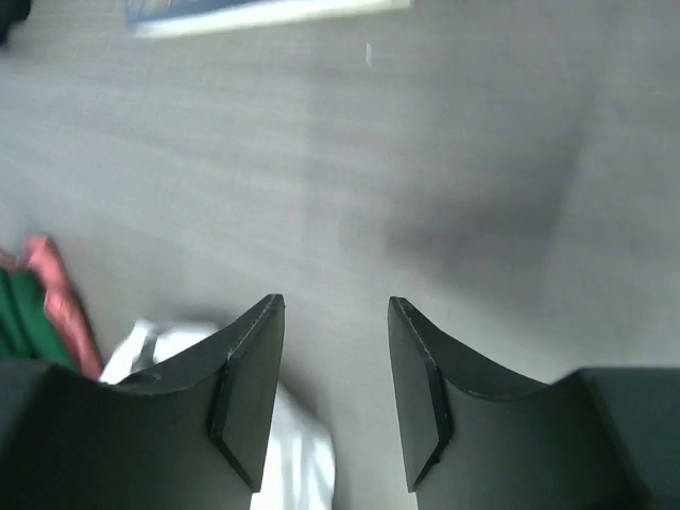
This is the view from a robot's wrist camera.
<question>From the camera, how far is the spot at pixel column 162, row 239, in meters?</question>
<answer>Close to 0.263 meters.</answer>
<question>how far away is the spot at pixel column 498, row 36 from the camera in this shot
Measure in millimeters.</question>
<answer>Roughly 120 millimeters from the viewpoint.</answer>
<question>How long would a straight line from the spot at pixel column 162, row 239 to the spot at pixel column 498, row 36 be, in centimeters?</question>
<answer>roughly 22.1 centimeters</answer>
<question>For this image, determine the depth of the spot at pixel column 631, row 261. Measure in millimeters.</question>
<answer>117 millimeters, roughly.</answer>
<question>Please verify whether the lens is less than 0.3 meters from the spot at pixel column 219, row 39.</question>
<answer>Yes</answer>
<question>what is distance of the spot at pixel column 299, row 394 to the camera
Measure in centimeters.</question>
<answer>It's about 22.7 centimeters away.</answer>
